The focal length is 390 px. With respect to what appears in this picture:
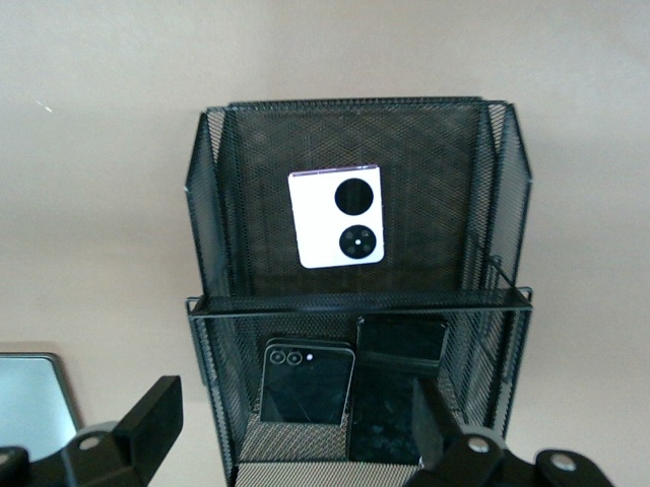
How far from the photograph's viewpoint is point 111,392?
51.2 cm

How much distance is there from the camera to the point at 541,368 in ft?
1.580

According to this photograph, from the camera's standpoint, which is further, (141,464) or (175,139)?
(175,139)

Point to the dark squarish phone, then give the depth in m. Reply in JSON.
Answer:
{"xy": [305, 383], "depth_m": 0.320}

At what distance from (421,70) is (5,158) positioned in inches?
16.62

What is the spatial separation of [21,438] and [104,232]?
35.3 centimetres

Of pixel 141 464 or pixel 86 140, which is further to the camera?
pixel 86 140

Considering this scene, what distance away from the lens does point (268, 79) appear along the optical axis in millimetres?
362

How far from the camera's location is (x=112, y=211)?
416 millimetres

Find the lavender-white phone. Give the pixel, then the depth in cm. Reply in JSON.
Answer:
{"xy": [338, 216], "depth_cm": 32.4}

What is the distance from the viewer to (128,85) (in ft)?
1.204

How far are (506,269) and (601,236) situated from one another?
0.603ft

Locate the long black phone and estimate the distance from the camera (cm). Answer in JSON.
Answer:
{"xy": [395, 391], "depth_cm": 32.8}

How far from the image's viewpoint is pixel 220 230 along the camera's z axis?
0.340 m

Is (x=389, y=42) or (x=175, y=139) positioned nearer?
(x=389, y=42)

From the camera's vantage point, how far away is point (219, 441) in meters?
0.341

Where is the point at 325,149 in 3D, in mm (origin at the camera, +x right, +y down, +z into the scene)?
(-2, -93, 383)

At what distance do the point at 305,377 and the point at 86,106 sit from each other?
32.8 centimetres

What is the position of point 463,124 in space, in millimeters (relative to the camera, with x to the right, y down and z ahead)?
(129, -115, 372)

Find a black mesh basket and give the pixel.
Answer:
[206, 218]

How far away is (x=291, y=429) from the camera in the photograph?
0.410m
